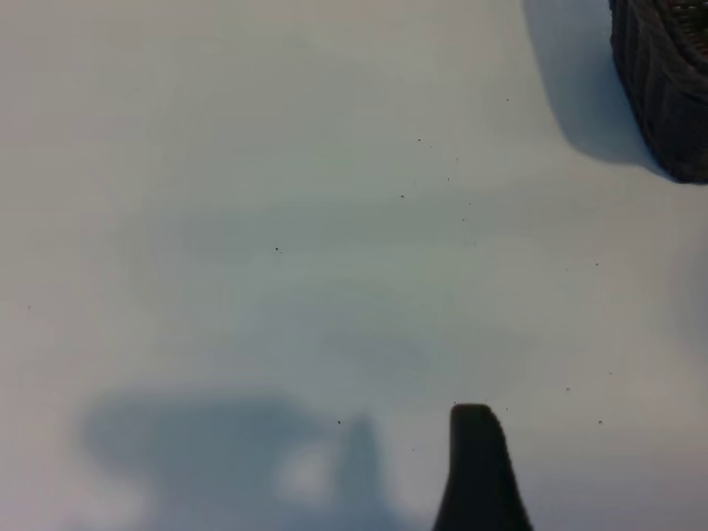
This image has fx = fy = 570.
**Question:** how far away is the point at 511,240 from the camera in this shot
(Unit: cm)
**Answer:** ~36.9 cm

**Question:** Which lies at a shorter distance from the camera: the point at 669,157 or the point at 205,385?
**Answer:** the point at 205,385

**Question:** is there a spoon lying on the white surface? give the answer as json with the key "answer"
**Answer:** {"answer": "no"}

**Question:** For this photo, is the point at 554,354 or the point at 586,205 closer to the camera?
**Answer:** the point at 554,354

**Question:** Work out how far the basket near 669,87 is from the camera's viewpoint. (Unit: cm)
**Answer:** ~34.1 cm

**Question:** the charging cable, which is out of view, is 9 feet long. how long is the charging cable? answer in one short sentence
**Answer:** the charging cable is 9 feet long.

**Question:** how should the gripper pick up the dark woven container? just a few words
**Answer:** grip gently by the rim

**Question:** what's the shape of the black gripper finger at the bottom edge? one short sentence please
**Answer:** it's a tapered shape with a blunt tip that gets wider toward the bottom edge.

